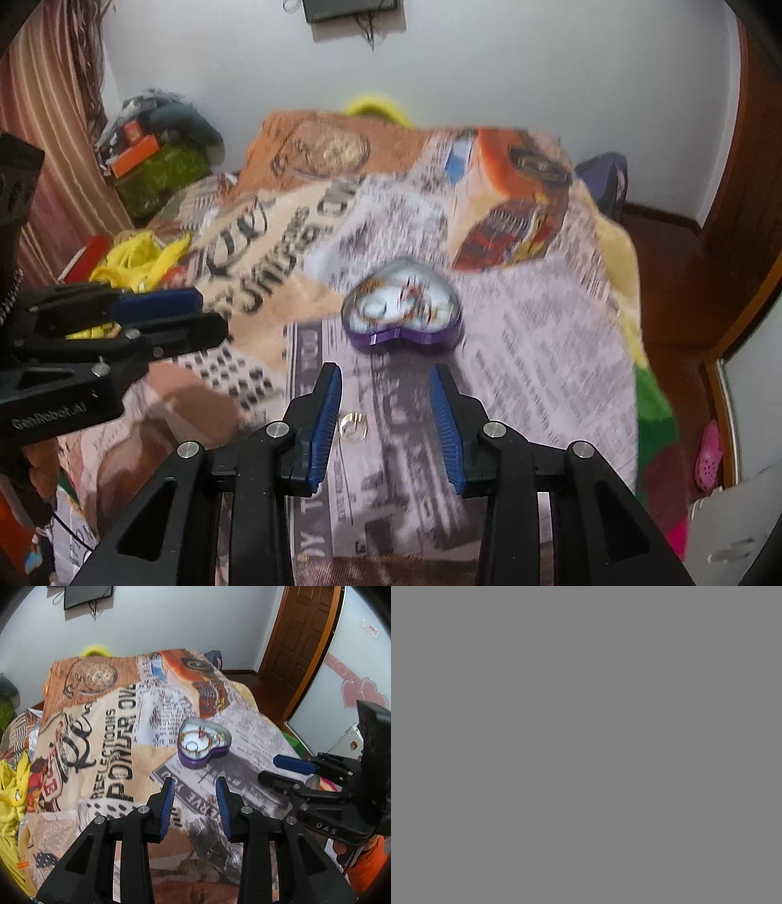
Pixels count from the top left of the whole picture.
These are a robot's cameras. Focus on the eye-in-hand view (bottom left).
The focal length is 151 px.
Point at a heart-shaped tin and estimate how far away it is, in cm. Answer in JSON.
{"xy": [204, 745], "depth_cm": 26.4}
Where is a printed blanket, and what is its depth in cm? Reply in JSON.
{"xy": [103, 737], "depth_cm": 25.2}
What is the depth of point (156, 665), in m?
0.594
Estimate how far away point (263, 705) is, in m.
1.502
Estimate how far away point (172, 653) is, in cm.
63.0
